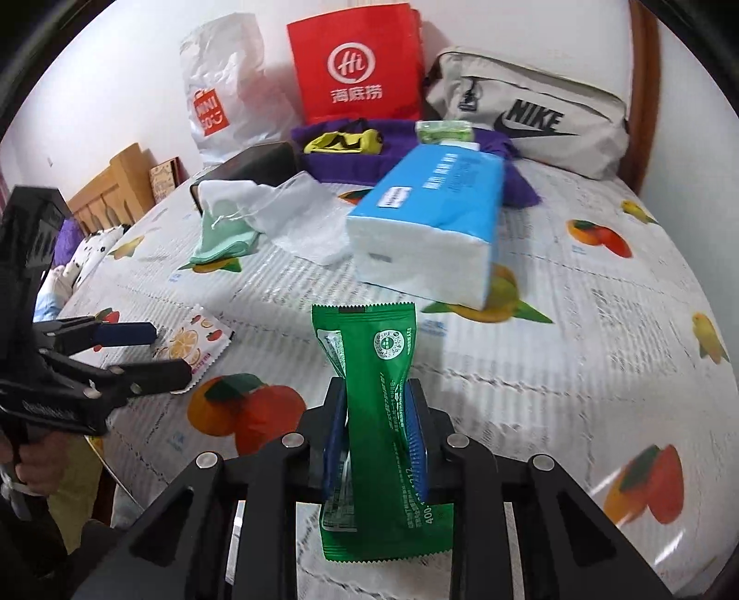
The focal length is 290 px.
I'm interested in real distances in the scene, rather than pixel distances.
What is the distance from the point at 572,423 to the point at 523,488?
8.7 centimetres

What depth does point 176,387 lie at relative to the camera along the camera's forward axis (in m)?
0.127

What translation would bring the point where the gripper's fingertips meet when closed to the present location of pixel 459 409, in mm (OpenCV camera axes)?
(41, 12, 6)

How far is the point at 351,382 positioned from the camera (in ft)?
0.393

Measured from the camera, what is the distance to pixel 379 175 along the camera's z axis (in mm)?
297

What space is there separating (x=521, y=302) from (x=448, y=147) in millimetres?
156

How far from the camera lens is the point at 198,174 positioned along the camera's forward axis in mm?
485

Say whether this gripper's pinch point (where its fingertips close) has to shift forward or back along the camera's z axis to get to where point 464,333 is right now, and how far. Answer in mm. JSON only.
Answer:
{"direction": "forward", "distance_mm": 36}

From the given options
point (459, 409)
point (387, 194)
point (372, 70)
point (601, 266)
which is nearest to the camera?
point (459, 409)

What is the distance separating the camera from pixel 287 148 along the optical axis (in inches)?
11.52

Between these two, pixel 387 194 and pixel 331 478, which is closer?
pixel 331 478

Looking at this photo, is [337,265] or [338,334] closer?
[338,334]

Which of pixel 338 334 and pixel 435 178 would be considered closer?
pixel 338 334

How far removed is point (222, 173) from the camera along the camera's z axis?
0.251 metres

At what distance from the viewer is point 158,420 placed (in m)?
0.139

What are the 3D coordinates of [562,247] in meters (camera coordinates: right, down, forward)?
(0.170, -0.061, 0.214)

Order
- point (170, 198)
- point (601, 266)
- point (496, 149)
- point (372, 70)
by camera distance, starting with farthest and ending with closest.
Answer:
point (170, 198) → point (372, 70) → point (496, 149) → point (601, 266)

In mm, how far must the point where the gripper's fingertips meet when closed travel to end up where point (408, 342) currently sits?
28

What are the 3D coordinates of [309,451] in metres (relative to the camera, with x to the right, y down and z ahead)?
(-0.019, 0.039, 0.073)

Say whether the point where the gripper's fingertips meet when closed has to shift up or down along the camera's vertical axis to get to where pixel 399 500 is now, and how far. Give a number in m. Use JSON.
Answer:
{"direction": "down", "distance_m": 0.031}

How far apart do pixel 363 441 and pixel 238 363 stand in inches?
4.14

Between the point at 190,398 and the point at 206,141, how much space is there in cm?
56.7

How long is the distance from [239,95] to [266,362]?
1.636 ft

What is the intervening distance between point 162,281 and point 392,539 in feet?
0.987

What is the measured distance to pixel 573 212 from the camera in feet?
0.833

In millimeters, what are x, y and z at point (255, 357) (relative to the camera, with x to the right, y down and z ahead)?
(-76, 27, 167)

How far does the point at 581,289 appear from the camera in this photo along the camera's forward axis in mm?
180
